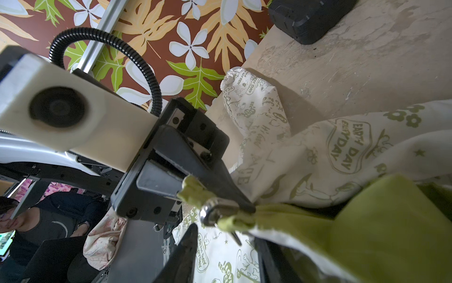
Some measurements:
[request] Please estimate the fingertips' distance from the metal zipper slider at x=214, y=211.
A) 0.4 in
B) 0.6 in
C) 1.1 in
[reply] C)
